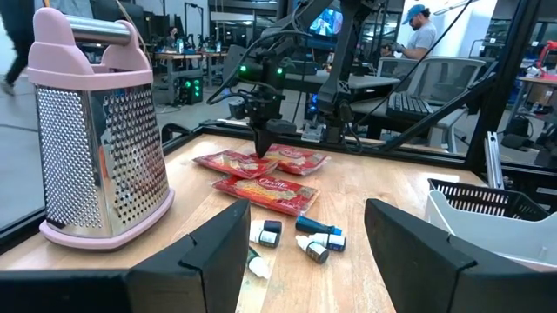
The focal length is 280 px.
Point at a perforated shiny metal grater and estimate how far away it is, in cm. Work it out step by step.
Position in the image: (109, 195)
Edges: (92, 19), (109, 249)
Span in pixels = sqrt((109 - 92)^2 + (249 - 19)^2) = 231 px
Physical span: about 25.5 cm
Depth = focal length * physical span / span in pixels = 280 * 25.5 / 231 = 30.9 cm
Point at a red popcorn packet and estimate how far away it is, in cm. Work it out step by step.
Position in the image: (300, 162)
Edges: (265, 154), (320, 166)
Span in pixels = sqrt((320 - 265)^2 + (166 - 154)^2) = 56 px
Physical span: about 12.9 cm
Depth = focal length * physical span / span in pixels = 280 * 12.9 / 56 = 64.5 cm
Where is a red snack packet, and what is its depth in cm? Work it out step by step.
Position in the image: (279, 195)
Edges: (222, 179), (311, 204)
Span in pixels = sqrt((311 - 222)^2 + (204 - 179)^2) = 92 px
Physical span: about 16.2 cm
Depth = focal length * physical span / span in pixels = 280 * 16.2 / 92 = 49.3 cm
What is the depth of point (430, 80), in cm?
159.9
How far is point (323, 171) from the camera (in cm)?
62.5
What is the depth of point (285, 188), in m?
0.50
